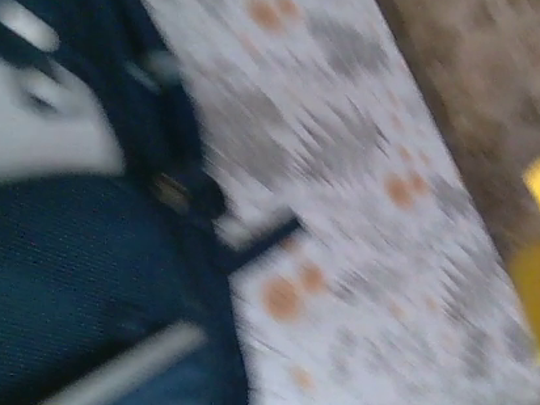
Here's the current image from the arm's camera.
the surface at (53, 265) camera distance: 24.3 cm.
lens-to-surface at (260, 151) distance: 48.0 cm.
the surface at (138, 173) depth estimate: 28.9 cm.
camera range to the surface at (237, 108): 48.4 cm.
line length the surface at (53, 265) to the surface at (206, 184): 11.3 cm.
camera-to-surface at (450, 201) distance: 61.9 cm.
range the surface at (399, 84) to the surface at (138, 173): 45.3 cm.
